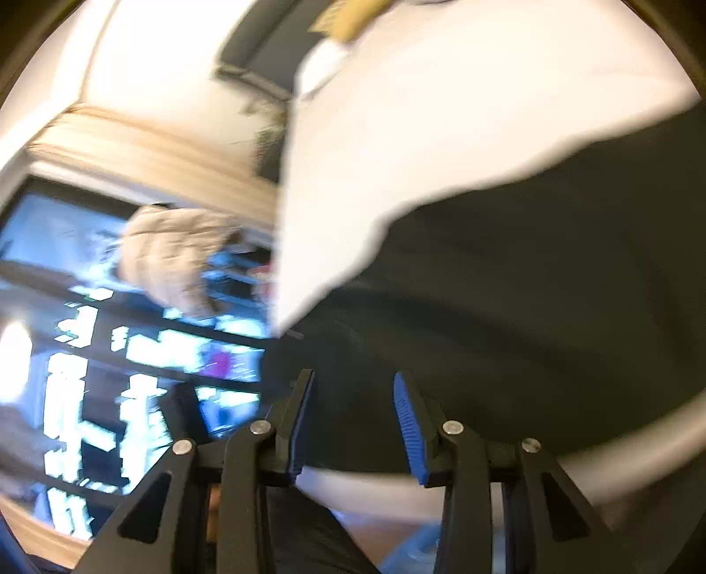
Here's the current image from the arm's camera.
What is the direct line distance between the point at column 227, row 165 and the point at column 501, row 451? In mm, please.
2025 millimeters.

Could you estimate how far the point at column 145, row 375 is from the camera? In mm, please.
1019 millimeters.

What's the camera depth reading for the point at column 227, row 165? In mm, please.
1565 millimeters.

